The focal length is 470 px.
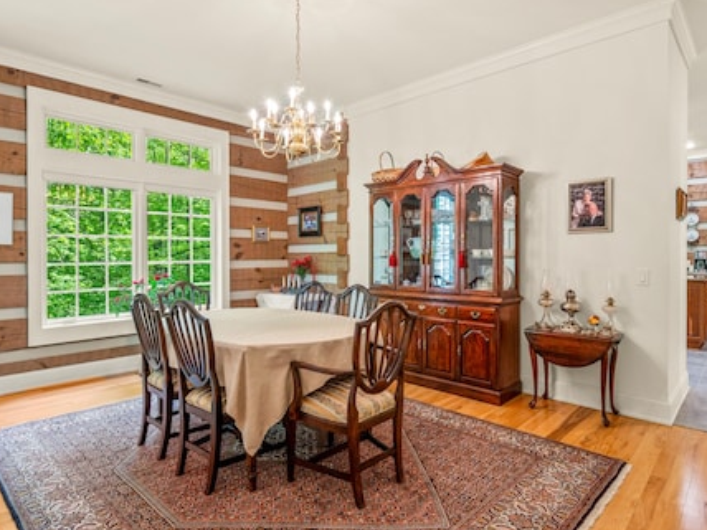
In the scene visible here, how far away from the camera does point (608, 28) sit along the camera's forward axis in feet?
11.1

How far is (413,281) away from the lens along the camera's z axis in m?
4.44

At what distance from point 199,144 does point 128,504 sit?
4219mm

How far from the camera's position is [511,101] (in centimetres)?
405

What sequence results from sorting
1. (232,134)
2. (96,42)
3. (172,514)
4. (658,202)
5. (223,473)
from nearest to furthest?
(172,514)
(223,473)
(658,202)
(96,42)
(232,134)

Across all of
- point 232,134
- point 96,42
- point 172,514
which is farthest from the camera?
point 232,134

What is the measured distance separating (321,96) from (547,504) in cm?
453

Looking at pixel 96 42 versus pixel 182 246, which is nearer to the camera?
pixel 96 42

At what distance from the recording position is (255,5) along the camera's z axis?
3.40 m

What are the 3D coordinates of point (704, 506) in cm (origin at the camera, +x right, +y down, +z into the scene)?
(173, 119, 217)

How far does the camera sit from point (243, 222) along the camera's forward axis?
6.03 m

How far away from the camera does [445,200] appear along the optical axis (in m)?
4.17

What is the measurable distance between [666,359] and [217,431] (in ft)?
9.94

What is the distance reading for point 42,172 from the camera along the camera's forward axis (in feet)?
15.0

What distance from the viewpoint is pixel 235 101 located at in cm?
553

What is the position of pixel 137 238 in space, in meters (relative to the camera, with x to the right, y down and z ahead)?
(-2.24, -0.28, 5.20)

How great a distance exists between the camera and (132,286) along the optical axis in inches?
200

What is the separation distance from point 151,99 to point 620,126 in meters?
4.62

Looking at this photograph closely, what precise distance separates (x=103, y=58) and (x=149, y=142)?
1024 mm

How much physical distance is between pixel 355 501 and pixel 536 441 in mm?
1357

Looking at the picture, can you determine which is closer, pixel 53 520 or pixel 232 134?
pixel 53 520

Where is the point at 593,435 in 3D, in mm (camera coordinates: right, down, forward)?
(1638, 1154, 3053)

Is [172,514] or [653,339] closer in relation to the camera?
[172,514]
